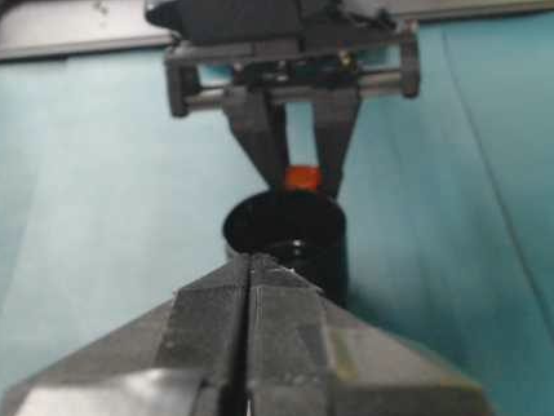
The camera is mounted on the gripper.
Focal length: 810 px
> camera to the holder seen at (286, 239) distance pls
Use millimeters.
494 millimeters.
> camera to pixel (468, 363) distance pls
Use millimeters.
457 millimeters.
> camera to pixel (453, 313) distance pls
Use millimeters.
491 millimeters.
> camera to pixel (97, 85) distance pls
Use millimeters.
778 millimeters.
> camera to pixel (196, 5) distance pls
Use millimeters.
430 millimeters.
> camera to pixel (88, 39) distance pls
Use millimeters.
863 millimeters.
